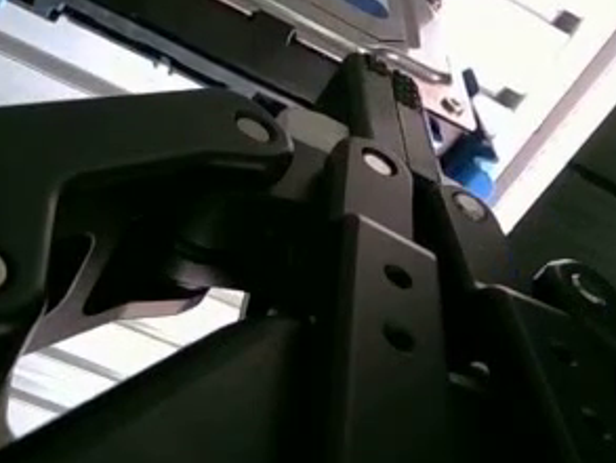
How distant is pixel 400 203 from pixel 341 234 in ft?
0.07

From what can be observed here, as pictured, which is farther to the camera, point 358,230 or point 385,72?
point 385,72

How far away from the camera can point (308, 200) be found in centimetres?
11.4

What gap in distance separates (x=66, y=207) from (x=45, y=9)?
0.09 m

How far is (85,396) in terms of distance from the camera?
461mm

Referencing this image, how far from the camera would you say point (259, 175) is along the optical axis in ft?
0.37

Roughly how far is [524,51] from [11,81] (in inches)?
8.45

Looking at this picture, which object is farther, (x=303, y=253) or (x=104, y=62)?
(x=104, y=62)

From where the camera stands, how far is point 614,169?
1292mm

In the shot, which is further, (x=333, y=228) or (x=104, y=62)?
(x=104, y=62)

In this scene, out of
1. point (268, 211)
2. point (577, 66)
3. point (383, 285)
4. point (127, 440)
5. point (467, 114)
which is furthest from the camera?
point (577, 66)

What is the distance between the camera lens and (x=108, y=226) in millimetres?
100

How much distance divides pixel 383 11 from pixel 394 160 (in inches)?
3.22

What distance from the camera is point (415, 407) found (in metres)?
0.08

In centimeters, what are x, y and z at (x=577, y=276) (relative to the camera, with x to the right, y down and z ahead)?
(3.9, 0.6, 12.1)

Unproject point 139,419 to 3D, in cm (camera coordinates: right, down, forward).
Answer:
(-1.4, 1.6, 7.2)

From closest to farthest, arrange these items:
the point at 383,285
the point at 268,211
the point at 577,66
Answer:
the point at 383,285, the point at 268,211, the point at 577,66

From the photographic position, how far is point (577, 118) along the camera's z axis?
35.3 cm

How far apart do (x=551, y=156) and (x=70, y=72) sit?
21.0 cm

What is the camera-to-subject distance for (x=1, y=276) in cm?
7.5

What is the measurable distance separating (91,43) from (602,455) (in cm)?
29.8

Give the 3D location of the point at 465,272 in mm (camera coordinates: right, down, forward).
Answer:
(21, 5, 110)

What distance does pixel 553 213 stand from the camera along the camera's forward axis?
1.34m
